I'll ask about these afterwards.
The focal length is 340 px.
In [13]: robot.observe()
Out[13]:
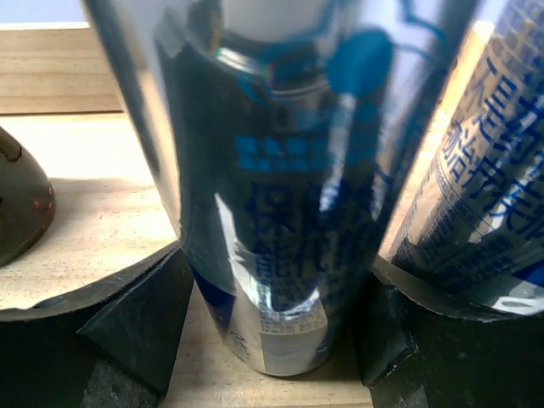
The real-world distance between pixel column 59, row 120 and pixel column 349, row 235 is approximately 21.9 centimeters.
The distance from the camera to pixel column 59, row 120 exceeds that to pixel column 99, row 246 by 6.0 centimeters.
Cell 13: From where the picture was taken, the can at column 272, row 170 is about 5.3 centimeters away.
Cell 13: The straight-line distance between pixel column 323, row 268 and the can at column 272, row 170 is 3.0 centimeters.
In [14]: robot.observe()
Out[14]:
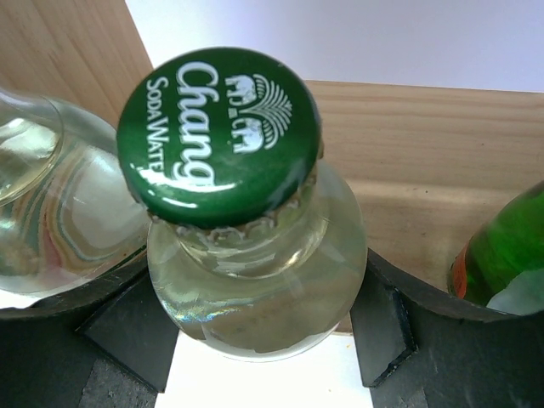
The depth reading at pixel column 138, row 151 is 6.1 centimeters.
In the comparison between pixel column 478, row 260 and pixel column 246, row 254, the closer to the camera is pixel column 246, row 254.
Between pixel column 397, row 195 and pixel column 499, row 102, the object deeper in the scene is pixel column 499, row 102.
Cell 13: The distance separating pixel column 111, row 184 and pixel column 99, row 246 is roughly 4.0 centimeters.
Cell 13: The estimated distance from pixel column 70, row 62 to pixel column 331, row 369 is 21.4 centimeters.
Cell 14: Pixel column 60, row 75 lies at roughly 18.4 centimeters from the camera.
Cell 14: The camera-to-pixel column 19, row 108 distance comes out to 9.1 centimeters.
